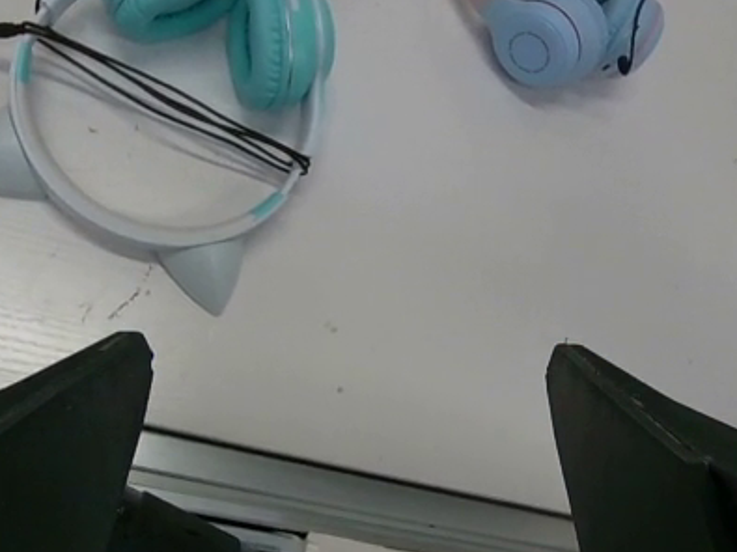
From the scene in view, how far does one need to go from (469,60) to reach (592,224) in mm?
162

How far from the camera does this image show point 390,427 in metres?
0.47

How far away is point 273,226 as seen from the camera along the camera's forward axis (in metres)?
0.47

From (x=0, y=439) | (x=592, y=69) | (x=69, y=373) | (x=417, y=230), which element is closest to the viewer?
(x=0, y=439)

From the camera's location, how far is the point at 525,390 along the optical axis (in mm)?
521

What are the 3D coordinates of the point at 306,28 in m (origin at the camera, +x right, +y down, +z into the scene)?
(-0.036, -0.146, 0.433)

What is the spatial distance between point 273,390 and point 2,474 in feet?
1.18

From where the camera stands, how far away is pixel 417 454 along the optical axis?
18.81 inches

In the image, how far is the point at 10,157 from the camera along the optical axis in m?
0.41

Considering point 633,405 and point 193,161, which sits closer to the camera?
point 633,405

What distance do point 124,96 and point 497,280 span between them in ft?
0.93

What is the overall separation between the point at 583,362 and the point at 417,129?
43.0 cm

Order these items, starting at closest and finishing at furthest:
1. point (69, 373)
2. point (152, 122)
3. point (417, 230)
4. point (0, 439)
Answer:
point (0, 439), point (69, 373), point (152, 122), point (417, 230)

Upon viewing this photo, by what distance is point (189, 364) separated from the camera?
43.3 cm

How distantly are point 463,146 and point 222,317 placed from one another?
0.23 meters

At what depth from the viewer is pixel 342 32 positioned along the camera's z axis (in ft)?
1.74

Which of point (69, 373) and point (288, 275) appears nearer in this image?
point (69, 373)

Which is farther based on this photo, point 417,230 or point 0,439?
point 417,230

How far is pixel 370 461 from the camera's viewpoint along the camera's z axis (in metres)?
0.46

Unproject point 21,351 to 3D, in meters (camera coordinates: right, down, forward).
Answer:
(-0.189, 0.041, 0.399)

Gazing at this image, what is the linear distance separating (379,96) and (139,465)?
298 mm

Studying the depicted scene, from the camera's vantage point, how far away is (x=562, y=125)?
59.6 cm

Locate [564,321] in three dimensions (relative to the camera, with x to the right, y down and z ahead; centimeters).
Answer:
(14.7, 3.4, 54.9)
